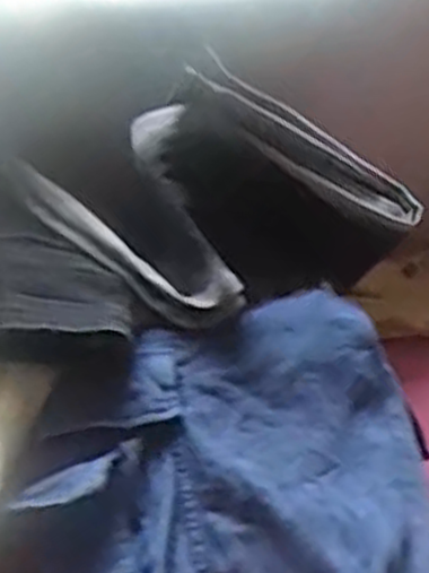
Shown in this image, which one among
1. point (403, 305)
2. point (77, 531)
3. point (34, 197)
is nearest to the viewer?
point (77, 531)

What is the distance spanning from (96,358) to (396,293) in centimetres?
40.2

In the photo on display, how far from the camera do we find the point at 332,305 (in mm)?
707

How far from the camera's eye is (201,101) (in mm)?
708

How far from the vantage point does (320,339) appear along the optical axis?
70.1cm

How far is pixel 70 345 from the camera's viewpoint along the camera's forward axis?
66.1 centimetres

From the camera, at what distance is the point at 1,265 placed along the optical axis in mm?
690

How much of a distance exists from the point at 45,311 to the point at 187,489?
0.164 metres

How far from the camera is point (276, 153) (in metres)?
0.688

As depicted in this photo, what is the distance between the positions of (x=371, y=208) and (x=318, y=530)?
9.87 inches

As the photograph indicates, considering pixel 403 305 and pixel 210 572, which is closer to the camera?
pixel 210 572

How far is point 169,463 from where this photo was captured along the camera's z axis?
662mm

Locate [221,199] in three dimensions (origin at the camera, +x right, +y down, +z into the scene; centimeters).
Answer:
(0.6, -6.8, 70.3)

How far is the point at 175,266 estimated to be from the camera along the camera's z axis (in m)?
0.689

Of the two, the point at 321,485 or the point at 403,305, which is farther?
the point at 403,305

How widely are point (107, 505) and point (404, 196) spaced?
0.330 meters

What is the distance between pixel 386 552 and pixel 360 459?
0.070m

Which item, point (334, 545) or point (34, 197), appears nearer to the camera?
point (334, 545)

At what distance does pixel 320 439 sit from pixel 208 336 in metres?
0.116

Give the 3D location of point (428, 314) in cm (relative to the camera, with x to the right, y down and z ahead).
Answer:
(22.5, 3.0, 93.9)

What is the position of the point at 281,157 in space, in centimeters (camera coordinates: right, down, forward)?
(5.2, -9.9, 69.0)

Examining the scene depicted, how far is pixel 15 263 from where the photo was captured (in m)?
0.693

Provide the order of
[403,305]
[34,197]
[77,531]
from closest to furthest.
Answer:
1. [77,531]
2. [34,197]
3. [403,305]
